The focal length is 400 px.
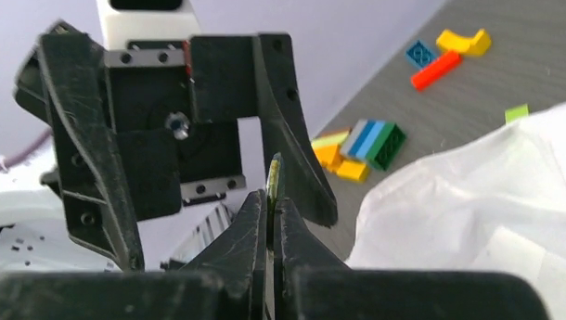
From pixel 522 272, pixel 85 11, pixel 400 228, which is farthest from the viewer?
pixel 85 11

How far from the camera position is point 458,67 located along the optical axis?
0.596 metres

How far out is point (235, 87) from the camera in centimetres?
24.0

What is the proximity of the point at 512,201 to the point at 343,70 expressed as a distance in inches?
18.30

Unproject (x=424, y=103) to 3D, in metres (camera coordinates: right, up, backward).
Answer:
(0.212, 0.085, -0.604)

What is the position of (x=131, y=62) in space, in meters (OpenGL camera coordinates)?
(-0.083, 0.053, -0.218)

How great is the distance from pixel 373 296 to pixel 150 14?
0.233 metres

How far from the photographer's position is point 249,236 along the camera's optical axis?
0.337ft

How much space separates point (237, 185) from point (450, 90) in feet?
1.445

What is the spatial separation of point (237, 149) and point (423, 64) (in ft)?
1.569

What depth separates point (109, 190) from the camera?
15.8 cm

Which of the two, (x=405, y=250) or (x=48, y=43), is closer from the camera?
(x=48, y=43)

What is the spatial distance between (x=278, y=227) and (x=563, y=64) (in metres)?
0.510

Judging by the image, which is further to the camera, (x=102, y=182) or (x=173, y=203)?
(x=173, y=203)

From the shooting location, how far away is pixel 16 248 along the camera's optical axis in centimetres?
44.4

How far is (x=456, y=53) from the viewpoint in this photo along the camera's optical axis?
59.8cm

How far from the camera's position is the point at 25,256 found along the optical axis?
44.5cm

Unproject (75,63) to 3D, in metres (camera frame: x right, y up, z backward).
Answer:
(-0.097, 0.045, -0.186)

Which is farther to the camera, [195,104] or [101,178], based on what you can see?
[195,104]

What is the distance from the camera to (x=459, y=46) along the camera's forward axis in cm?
59.4

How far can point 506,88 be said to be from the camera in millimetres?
510

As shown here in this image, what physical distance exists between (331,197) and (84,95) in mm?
123

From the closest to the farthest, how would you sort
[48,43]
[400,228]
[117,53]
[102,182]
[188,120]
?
1. [102,182]
2. [48,43]
3. [117,53]
4. [188,120]
5. [400,228]
